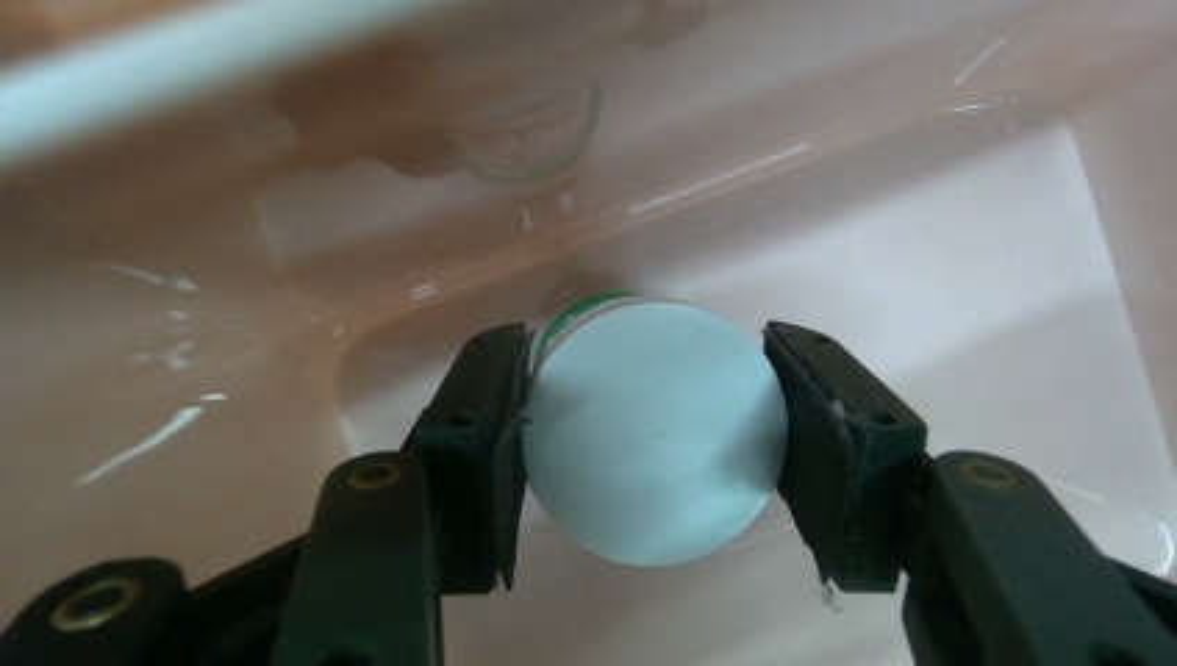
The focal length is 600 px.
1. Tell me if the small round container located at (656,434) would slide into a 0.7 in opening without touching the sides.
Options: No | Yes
No
